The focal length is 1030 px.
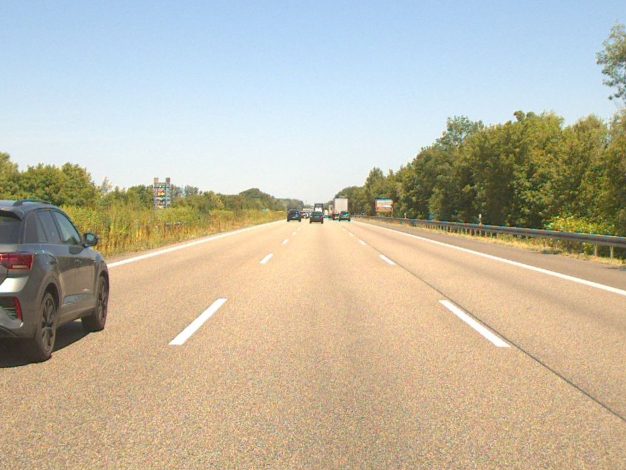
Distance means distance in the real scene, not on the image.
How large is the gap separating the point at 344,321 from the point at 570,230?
32.8 meters

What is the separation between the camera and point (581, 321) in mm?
14657

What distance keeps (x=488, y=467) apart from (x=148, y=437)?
232 centimetres

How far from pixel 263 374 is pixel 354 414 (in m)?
1.99

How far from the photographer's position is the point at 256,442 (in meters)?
6.92

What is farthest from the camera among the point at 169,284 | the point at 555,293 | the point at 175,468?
the point at 169,284

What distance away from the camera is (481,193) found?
240 feet

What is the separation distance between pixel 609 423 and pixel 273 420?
2.49 metres

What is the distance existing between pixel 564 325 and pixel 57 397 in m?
7.85

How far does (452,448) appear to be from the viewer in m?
6.81

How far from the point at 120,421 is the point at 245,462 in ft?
5.06

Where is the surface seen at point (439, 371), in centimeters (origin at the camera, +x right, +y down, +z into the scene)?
(123, 126, 1000)

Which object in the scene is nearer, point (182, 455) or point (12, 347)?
point (182, 455)

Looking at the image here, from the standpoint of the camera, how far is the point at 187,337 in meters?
12.5

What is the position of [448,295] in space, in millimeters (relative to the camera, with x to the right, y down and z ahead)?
(2512, 1074, 19047)

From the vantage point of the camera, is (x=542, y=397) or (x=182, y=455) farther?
(x=542, y=397)

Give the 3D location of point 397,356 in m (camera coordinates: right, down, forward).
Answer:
(0.92, 1.25, 11.15)

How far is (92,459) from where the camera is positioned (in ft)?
21.1

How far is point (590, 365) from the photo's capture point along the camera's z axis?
411 inches

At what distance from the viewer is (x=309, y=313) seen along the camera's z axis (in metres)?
15.7

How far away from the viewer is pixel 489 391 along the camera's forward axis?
9.03 metres

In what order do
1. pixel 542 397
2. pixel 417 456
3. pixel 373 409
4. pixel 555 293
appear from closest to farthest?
pixel 417 456, pixel 373 409, pixel 542 397, pixel 555 293
